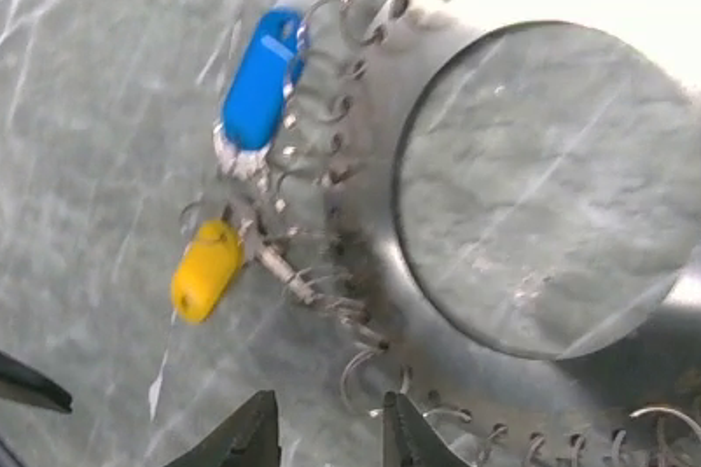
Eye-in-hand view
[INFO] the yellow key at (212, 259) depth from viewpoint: 25.6 cm.
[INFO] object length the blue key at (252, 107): 4.8 cm.
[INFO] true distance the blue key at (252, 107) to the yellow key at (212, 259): 5.8 cm.
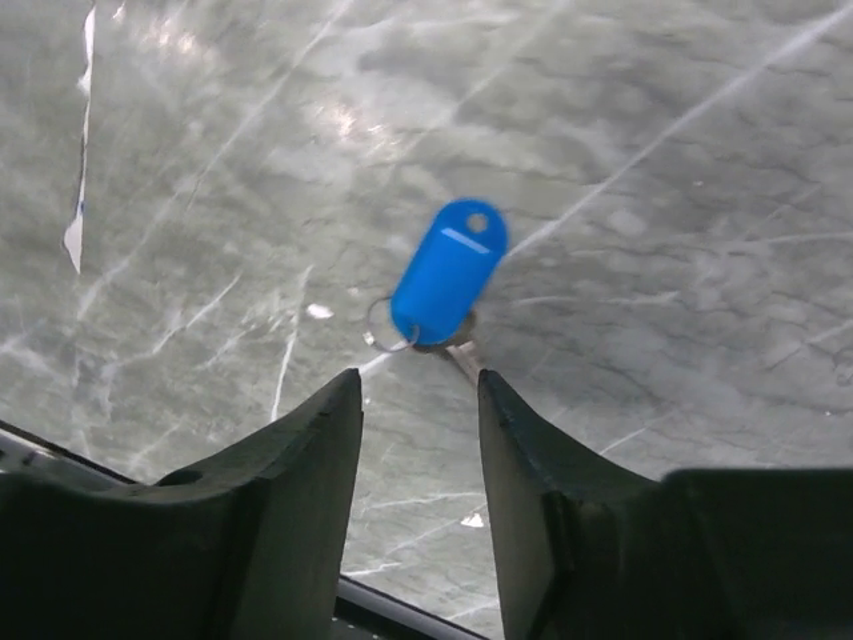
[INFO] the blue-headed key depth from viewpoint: 14.9 cm.
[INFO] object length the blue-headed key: 4.9 cm.
